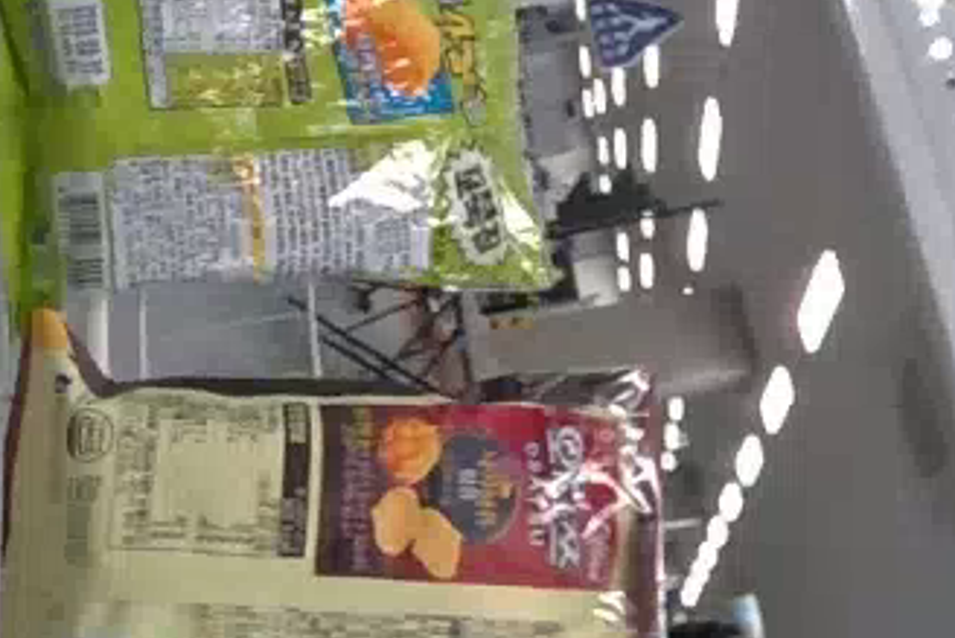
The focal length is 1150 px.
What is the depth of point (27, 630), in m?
0.372
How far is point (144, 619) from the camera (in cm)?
36.4
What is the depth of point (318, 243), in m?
0.455
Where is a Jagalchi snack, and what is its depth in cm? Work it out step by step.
Pixel: (382, 575)
Edges: (11, 536), (656, 572)
Size in the image = sqrt((656 - 11)^2 + (572 - 536)^2) = 646 px
Real size ≈ 23.3 cm
Depth = focal length * real size / size in the image = 1150 * 23.3 / 646 = 41.5 cm
